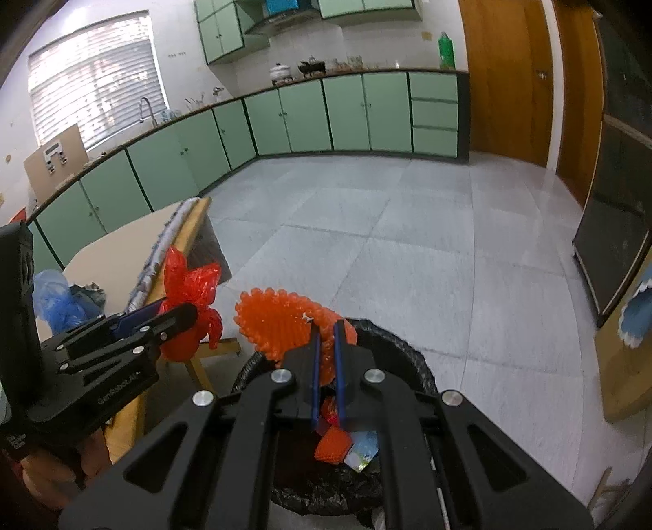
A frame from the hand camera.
**Question:** Does this frame include the bin liner? Answer yes or no.
**Answer:** yes

**Question:** Tell me which of the surface at [135, 275] and the surface at [307, 99] sits nearer to the lens. Use a full sentence.
**Answer:** For the surface at [135, 275] versus the surface at [307, 99], closer to the camera is the surface at [135, 275].

